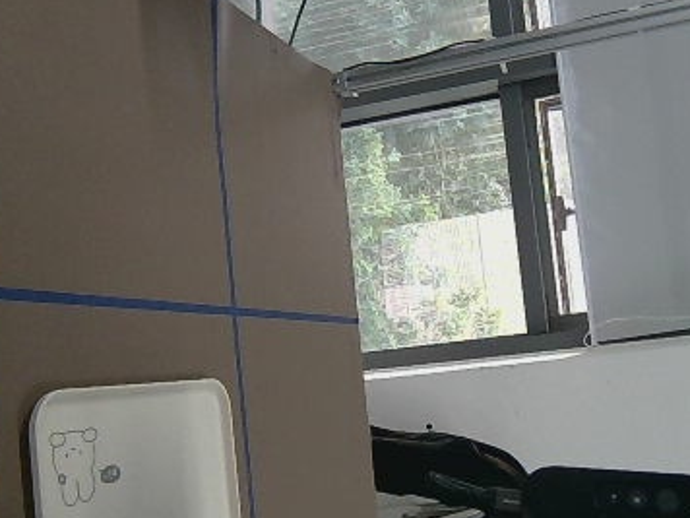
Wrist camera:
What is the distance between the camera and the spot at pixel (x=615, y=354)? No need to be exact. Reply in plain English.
Estimated at 8 feet.
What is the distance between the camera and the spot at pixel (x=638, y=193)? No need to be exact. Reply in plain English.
Estimated at 8 feet.
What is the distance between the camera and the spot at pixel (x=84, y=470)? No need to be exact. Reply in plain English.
Estimated at 3 feet.
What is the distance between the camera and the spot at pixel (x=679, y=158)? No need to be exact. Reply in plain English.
Estimated at 8 feet.
